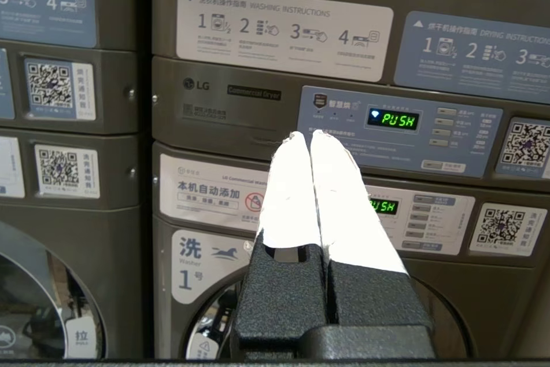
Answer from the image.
**If this photo were printed on thin paper and held up to a light, would the QR code sticker at pixel (529, 140) look to the right or left of the display when seen from the front?**
right

**From the camera's view, does putting your hand on the left side of the display and pushing move the display toward the QR code sticker at pixel (529, 140)?**
yes

**If someone blew on the QR-code sticker at pixel (66, 165) from the side facing away from the middle of the photo, which way would it drift in the image, right or left?**
right

